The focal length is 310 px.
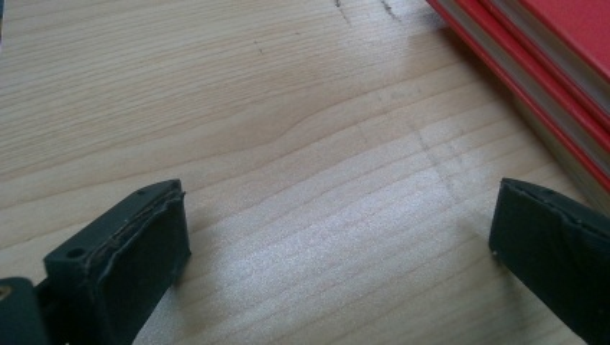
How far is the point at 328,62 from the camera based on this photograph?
0.130 metres

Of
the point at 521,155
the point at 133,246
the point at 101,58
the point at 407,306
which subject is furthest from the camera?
the point at 101,58

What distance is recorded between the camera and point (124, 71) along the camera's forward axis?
0.130 meters

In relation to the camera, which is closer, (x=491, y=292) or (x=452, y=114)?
(x=491, y=292)

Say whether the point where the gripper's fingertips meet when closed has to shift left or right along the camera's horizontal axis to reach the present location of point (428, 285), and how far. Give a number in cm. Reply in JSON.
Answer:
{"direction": "right", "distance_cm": 2.6}

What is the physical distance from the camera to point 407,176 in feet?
0.351

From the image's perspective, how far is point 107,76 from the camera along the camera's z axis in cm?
12.9

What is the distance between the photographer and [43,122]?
11.9cm

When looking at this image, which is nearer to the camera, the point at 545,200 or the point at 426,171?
the point at 545,200

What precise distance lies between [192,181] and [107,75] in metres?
0.066

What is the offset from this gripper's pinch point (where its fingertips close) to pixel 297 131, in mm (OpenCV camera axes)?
(-13, -23, 2)

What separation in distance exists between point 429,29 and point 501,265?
4.03 inches

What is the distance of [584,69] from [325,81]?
81 mm

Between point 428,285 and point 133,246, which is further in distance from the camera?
point 428,285

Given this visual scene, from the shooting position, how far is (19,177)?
109mm

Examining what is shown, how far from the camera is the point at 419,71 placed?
0.128 metres

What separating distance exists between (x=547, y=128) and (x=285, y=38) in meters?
0.106

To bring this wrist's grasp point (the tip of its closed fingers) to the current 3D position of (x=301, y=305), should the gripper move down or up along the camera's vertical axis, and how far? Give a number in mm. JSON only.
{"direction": "down", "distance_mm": 31}

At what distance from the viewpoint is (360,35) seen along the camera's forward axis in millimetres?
137

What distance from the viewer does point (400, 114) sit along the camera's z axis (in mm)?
118

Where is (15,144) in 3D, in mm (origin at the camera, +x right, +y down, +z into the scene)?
(-108, -11, 115)

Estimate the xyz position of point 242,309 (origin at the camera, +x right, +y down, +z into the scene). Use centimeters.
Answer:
(-1.8, 3.9, 8.9)

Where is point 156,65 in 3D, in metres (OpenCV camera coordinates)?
(-0.063, -0.045, 0.131)

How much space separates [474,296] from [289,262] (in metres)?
0.055

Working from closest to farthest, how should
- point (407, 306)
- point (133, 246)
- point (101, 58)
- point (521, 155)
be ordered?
1. point (133, 246)
2. point (407, 306)
3. point (521, 155)
4. point (101, 58)

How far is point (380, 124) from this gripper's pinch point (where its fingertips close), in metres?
0.032

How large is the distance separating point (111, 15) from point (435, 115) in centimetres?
15.3
